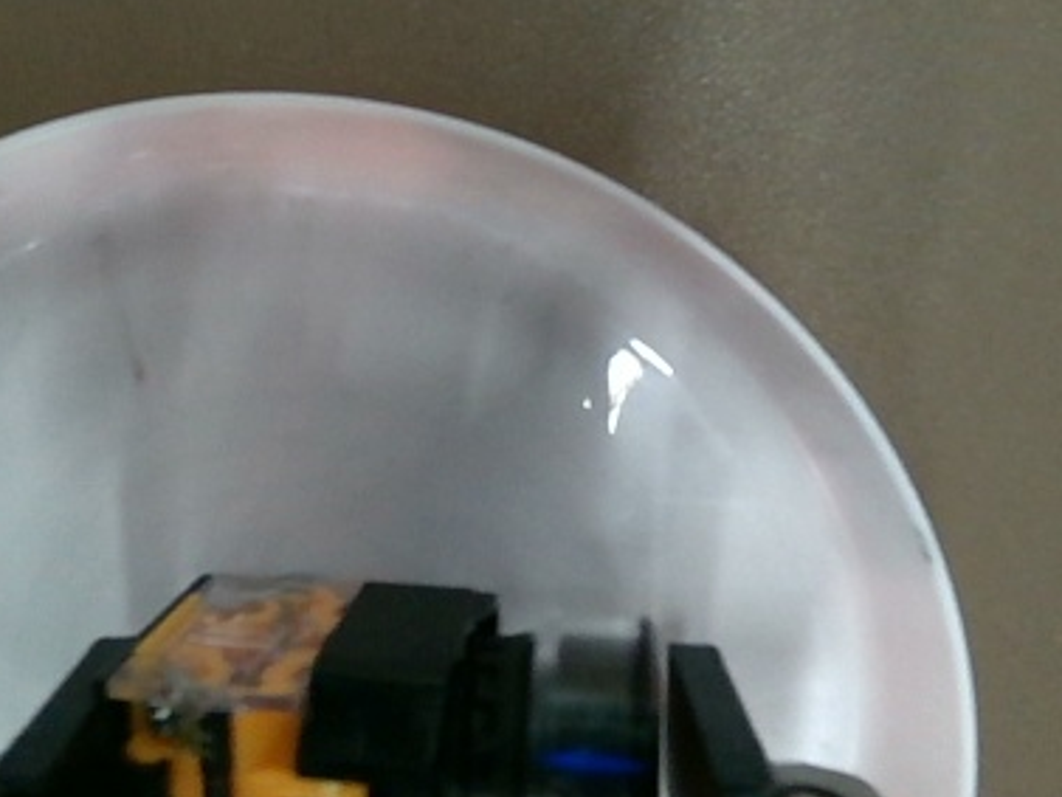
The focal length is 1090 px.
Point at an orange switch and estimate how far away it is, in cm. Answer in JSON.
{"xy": [384, 753], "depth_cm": 12.4}
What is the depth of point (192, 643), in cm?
13.9
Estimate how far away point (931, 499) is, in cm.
16.4
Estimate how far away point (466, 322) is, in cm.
15.2
